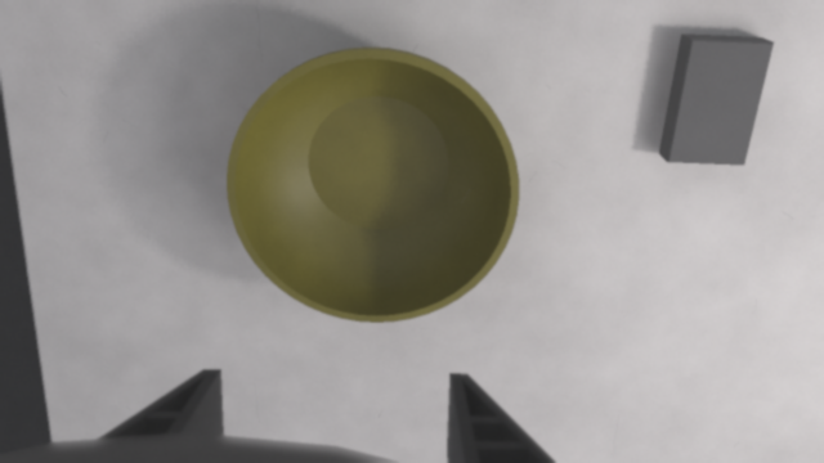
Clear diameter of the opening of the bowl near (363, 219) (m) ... 0.12m
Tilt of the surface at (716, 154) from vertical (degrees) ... 90 degrees
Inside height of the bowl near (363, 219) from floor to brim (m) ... 0.04m
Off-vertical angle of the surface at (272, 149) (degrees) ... 41 degrees
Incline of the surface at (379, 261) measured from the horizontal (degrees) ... 44 degrees
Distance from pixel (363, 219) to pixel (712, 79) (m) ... 0.17m
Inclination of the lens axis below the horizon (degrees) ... 66 degrees
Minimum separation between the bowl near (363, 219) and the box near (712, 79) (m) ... 0.08m
